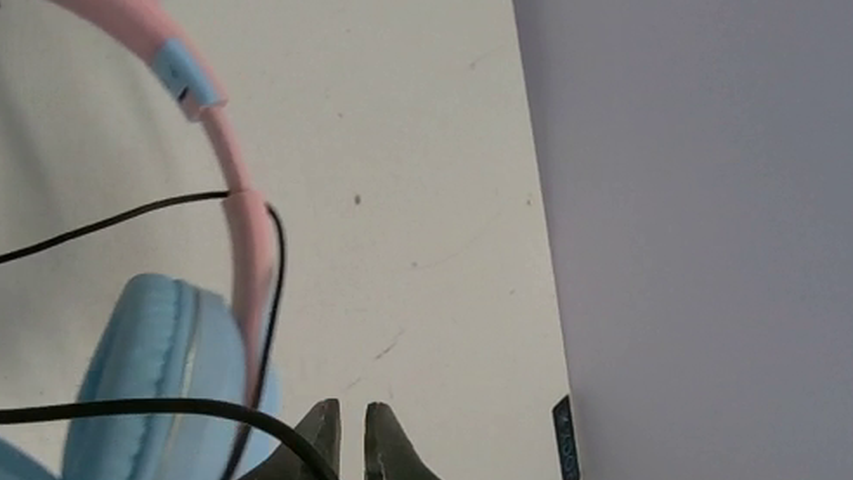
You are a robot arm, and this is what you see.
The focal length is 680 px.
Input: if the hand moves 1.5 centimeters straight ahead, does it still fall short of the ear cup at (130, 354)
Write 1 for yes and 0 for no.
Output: 1
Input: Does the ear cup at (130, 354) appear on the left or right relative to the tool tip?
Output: Left for the ear cup at (130, 354).
